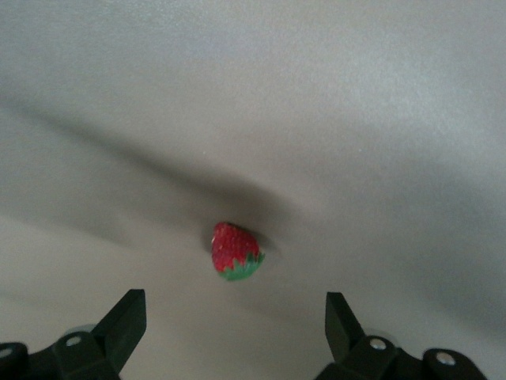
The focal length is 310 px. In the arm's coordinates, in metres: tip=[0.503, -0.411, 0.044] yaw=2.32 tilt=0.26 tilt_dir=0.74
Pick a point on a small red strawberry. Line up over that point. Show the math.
Small red strawberry: at (238, 256)
Spot straight below the gripper: (238, 281)
Gap right in the picture ≈ 0.000 m
Gap up in the picture ≈ 0.016 m
Picture right, in the arm's axes = (cos(yaw), sin(yaw)) = (cos(2.32), sin(2.32)) = (-0.681, 0.732)
Picture up, in the arm's axes = (-sin(yaw), cos(yaw)) = (-0.732, -0.681)
Move = gap right · picture right + gap up · picture up = 0.000 · (-0.681, 0.732) + 0.016 · (-0.732, -0.681) = (-0.012, -0.011) m
Target = tip + move = (0.503, -0.411) + (-0.012, -0.011) = (0.491, -0.422) m
Length of the move = √((-0.012)² + (-0.011)²) = 0.016 m
Lined up to begin with (within 0.02 m)? 0.016 < 0.02, so yes
